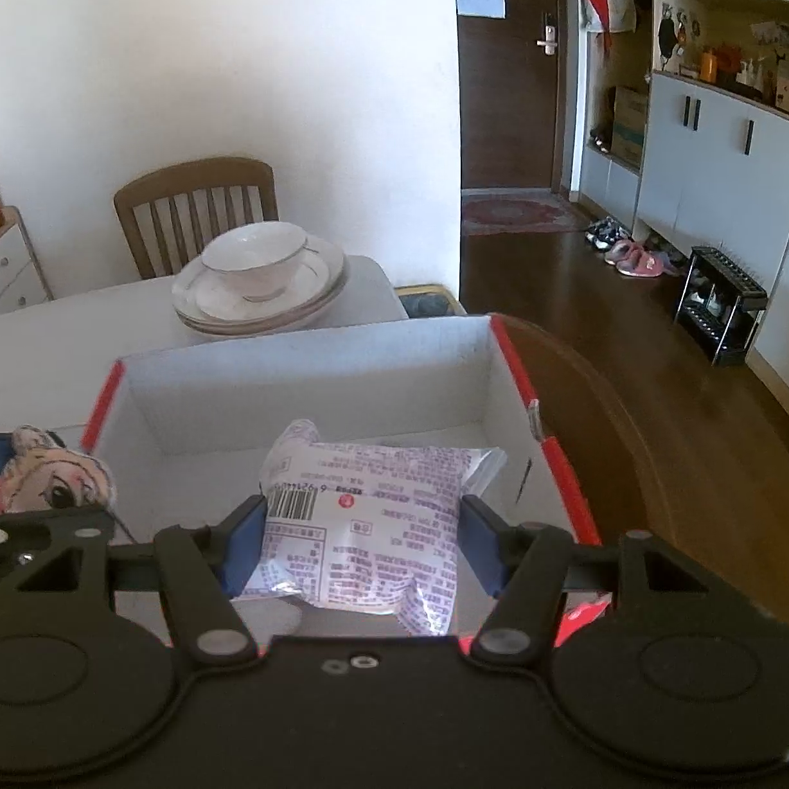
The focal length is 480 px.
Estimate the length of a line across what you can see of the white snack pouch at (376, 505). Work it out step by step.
Actual size ≈ 5.1 cm
Endpoints: (359, 612), (386, 446)
Size in the image = √((386 − 359)² + (612 − 446)²) = 168 px
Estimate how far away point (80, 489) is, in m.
0.145
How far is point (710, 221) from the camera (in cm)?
152.7
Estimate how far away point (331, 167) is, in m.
1.160
